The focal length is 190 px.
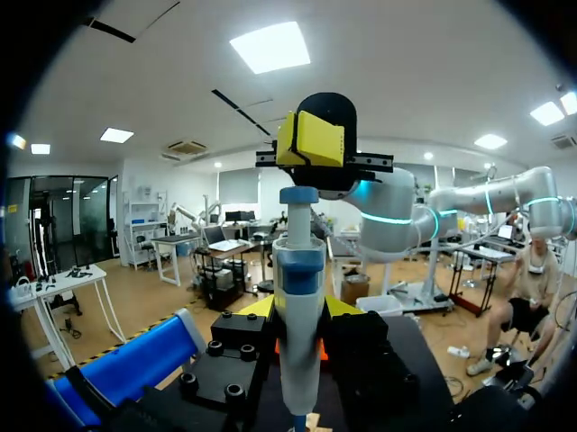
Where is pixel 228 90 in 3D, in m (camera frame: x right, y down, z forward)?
(-0.829, -1.620, 1.772)

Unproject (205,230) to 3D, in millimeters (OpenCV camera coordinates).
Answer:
(-1084, 68, 2064)

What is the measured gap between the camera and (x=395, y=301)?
1.594m

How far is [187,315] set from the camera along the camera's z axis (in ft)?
0.793

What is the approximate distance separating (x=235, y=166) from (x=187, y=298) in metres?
4.221

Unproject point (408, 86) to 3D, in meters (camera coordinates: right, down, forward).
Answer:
(1.297, -1.617, 1.510)

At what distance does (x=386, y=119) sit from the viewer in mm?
2493

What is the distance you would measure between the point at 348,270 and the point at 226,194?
458.7 cm

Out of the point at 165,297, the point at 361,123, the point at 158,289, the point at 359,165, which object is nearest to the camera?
the point at 359,165

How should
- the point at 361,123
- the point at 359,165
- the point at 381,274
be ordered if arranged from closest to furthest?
the point at 359,165 → the point at 361,123 → the point at 381,274

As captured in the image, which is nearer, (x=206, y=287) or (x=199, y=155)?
(x=206, y=287)

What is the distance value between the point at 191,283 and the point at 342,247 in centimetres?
242.9

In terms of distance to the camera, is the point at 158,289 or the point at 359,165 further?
the point at 158,289

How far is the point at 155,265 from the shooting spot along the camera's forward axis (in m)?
3.346

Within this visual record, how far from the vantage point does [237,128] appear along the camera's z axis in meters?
2.924

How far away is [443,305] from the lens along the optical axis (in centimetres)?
160.4

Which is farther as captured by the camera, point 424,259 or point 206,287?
point 424,259

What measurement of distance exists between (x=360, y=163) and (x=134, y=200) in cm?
495.6

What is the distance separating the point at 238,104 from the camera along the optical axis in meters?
2.154

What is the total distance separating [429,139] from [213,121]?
4029mm

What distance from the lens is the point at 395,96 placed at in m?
1.799

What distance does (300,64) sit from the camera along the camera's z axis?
53.05 inches

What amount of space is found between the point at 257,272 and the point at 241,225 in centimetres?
235.9
